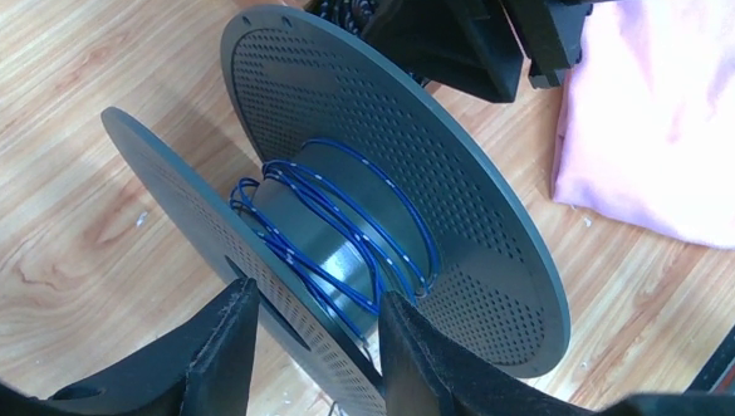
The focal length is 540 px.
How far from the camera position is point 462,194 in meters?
0.17

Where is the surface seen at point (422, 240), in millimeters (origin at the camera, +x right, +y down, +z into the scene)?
(19, 11, 190)

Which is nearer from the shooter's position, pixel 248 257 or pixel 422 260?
pixel 248 257

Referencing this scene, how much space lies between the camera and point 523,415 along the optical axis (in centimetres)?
6.8

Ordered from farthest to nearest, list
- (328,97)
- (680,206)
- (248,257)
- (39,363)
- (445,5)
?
(680,206)
(39,363)
(445,5)
(328,97)
(248,257)

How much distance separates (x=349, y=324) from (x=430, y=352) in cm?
8.5

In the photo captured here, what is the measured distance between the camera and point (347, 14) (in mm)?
309

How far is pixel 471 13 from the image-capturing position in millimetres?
177

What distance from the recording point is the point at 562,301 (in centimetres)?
17.1

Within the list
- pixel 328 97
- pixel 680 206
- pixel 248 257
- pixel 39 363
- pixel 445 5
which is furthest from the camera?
pixel 680 206

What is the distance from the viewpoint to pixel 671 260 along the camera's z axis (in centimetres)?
43.1

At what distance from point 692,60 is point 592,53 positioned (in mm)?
88

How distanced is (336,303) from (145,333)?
0.570 ft

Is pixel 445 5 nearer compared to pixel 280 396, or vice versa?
pixel 445 5

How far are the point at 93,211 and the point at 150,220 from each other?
3.2cm

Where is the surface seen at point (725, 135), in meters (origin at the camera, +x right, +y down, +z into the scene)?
(0.262, -0.053, 0.422)

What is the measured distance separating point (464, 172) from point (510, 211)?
17 millimetres

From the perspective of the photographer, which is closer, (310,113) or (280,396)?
(310,113)

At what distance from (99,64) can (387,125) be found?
0.742ft

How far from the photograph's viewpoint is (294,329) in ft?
0.55

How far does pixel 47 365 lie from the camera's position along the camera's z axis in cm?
28.0

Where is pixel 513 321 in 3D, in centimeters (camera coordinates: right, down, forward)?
(5.0, 3.9, 19.0)

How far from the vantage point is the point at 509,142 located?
39.7cm
